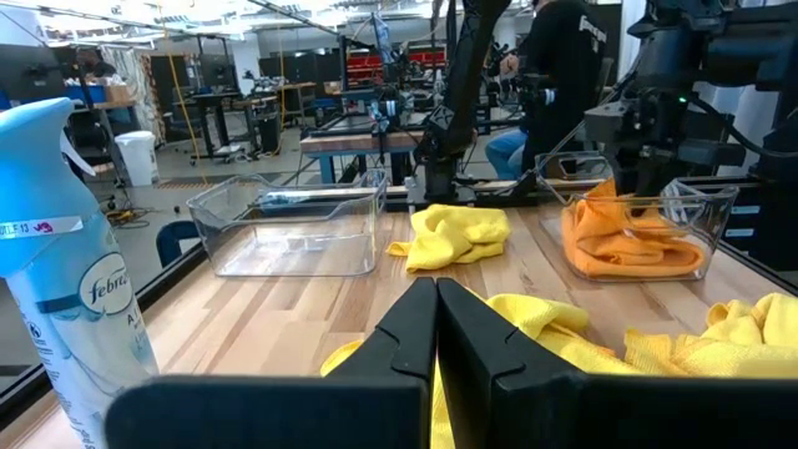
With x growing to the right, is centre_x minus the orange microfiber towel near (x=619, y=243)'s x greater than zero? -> no
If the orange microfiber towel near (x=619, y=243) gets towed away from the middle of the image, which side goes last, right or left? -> left
